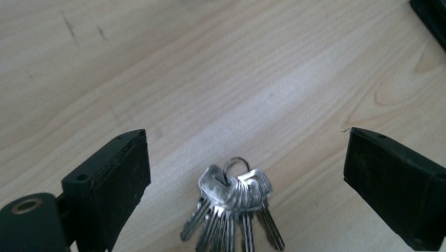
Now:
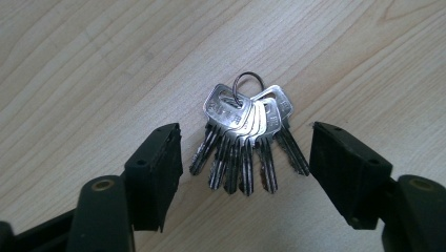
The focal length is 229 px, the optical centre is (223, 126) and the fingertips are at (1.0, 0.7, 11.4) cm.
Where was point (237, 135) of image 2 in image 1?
[224, 209]
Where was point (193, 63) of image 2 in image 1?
[194, 144]
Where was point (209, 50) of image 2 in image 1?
[208, 135]
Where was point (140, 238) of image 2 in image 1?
out of view
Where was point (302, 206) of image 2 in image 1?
out of view
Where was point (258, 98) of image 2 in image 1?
[243, 179]
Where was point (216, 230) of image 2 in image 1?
out of view
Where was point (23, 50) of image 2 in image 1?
[60, 120]
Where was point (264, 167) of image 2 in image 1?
[245, 239]
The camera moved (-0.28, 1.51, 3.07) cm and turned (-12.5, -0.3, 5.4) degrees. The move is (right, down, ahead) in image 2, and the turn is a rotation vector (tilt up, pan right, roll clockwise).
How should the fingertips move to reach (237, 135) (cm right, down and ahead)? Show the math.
Same point in image 1: (224, 209)
Lens distortion: small
With the camera's turn undone = (224, 209) rotated by (12.5, 0.3, -5.4) degrees = (230, 155)
Parallax in y = 155 − 135 = 20 px
Pixels from centre = 155 − 126 = 29 px
Depth = (focal length × move down − pixels from centre × move ahead) ÷ parallax = (229 × 1.51 − 29 × 3.07) ÷ 20 = (345.79 − 89.03) ÷ 20 = 256.76 ÷ 20 = 12.8 cm
Right of the camera = (x − centre x) × depth ÷ focal length = (237 − 223) × 12.8 ÷ 229 = 0.8 cm
Down from the camera = (y − centre y) × depth ÷ focal length = (135 − 126) × 12.8 ÷ 229 = 0.5 cm
Offset = (right, down, depth) − fingertips = (0.8, 0.5, 12.8) − (1.0, 0.7, 11.4) = (-0.2, -0.2, 1.4) cm
Would closing now pinch that exact spot? maybe
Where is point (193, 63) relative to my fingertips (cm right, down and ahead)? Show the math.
Same point in image 1: (194, 144)
Lens distortion: small
With the camera's turn undone = (194, 144) rotated by (12.5, 0.3, -5.4) degrees = (195, 96)
Parallax in y = 96 − 63 = 33 px
Pixels from centre = 96 − 126 = -30 px
Depth = (focal length × move down − pixels from centre × move ahead) ÷ parallax = (229 × 1.51 − (-30) × 3.07) ÷ 33 = (345.79 − (-92.1)) ÷ 33 = 437.89 ÷ 33 = 13.3 cm
Right of the camera = (x − centre x) × depth ÷ focal length = (193 − 223) × 13.3 ÷ 229 = -1.7 cm
Down from the camera = (y − centre y) × depth ÷ focal length = (63 − 126) × 13.3 ÷ 229 = -3.7 cm
Offset = (right, down, depth) − fingertips = (-1.7, -3.7, 13.3) − (1.0, 0.7, 11.4) = (-2.7, -4.4, 1.9) cm
Would closing now pinch that exact spot? no
